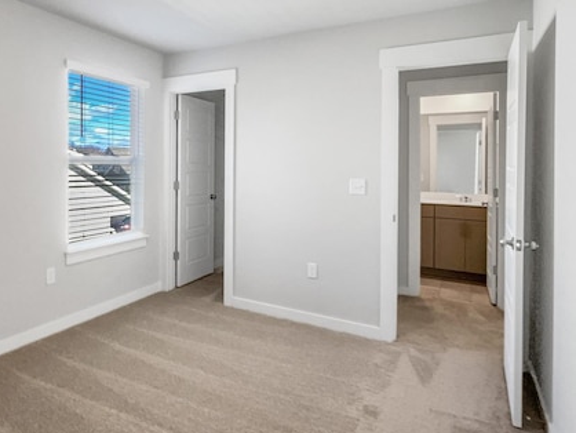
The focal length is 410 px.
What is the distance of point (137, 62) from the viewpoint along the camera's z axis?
11.9ft

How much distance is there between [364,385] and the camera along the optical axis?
268 centimetres

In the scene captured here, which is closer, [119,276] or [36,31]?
[36,31]

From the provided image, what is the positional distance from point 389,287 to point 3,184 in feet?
9.53

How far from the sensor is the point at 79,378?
2.48m

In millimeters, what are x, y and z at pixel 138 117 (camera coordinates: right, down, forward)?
(-1469, -967, 3795)

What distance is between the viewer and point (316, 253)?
3575 mm

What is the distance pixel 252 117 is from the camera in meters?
3.67

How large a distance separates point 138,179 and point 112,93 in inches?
33.8

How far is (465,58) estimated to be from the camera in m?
2.98

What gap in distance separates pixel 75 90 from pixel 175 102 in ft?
3.74

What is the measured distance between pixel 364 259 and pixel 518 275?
4.04 ft

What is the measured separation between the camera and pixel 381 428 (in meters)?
2.27

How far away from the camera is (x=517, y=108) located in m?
2.25

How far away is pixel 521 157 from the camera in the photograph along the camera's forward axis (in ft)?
7.42

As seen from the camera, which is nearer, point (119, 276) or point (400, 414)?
point (400, 414)

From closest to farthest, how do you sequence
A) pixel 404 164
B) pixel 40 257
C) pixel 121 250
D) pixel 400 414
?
pixel 400 414
pixel 40 257
pixel 121 250
pixel 404 164

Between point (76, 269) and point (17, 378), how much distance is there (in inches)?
39.1

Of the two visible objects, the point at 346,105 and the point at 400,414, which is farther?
the point at 346,105

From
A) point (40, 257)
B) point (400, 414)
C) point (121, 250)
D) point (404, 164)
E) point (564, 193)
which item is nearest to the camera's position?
point (564, 193)

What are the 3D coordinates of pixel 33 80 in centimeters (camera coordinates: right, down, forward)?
(-186, -99, 271)

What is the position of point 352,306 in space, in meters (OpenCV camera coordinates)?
(0.49, 0.71, 3.49)

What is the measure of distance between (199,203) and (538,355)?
3.33 metres
